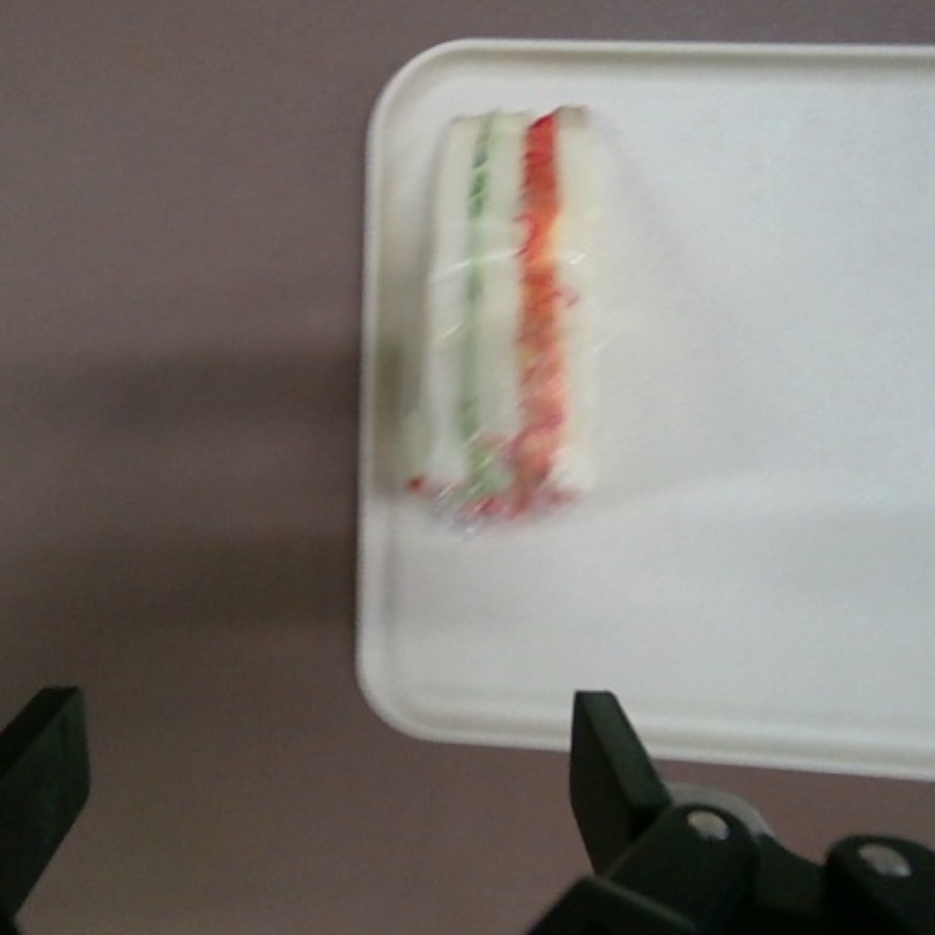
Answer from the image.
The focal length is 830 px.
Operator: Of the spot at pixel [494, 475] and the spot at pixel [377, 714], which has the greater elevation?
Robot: The spot at pixel [494, 475] is higher.
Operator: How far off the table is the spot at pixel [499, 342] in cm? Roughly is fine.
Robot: Its height is 7cm.
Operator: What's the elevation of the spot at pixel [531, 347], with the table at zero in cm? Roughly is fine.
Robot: Its height is 7cm.
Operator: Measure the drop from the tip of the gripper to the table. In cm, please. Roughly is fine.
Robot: I'd estimate 17cm.
